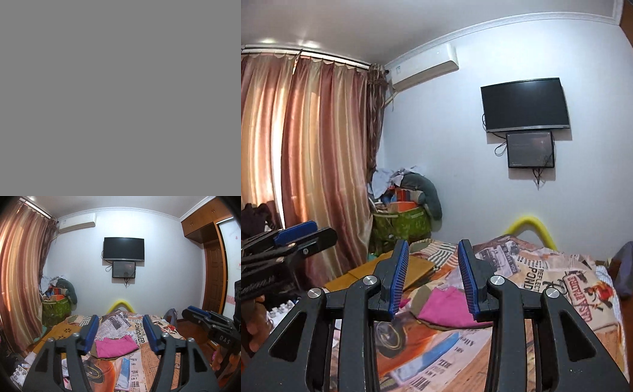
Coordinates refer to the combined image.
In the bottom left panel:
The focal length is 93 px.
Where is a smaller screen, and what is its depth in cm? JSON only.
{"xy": [124, 269], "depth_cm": 153.6}
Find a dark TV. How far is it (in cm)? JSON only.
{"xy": [124, 249], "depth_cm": 148.2}
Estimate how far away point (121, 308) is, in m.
1.703
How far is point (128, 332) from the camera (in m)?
0.748
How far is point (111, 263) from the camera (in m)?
1.588
